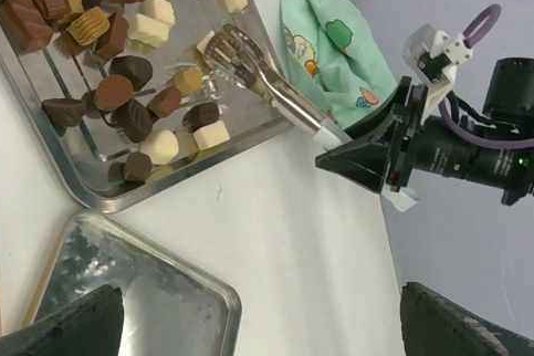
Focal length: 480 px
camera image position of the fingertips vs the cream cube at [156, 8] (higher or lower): lower
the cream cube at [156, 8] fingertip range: 39 centimetres
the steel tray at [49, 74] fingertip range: 31 centimetres
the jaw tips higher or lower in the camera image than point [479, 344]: higher
